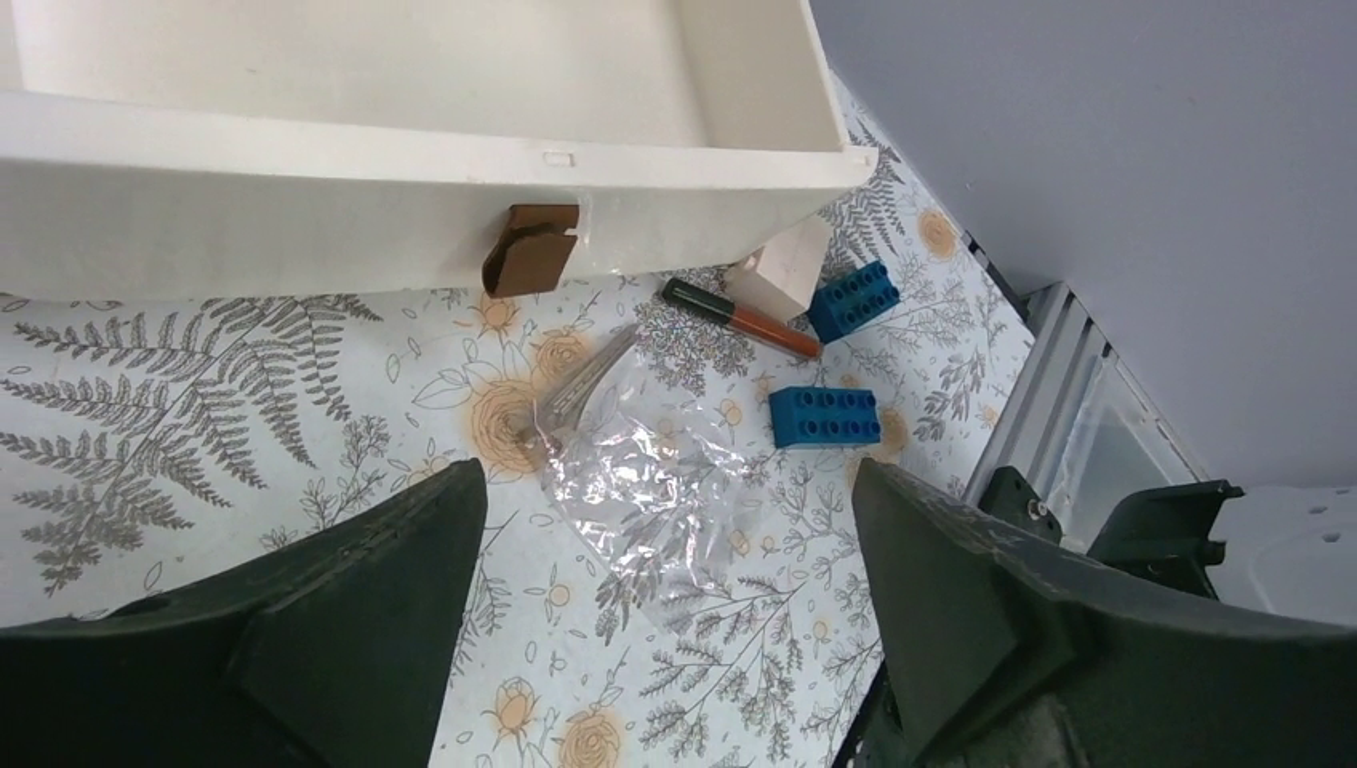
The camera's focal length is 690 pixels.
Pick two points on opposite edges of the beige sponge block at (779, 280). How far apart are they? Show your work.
Physical size ≈ 6.2 cm
Endpoints: (744, 306), (827, 246)
Apparent size = √((827 - 744)² + (306 - 246)²) = 102 px
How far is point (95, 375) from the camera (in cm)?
23.7
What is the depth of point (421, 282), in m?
0.22
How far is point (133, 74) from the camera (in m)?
0.19
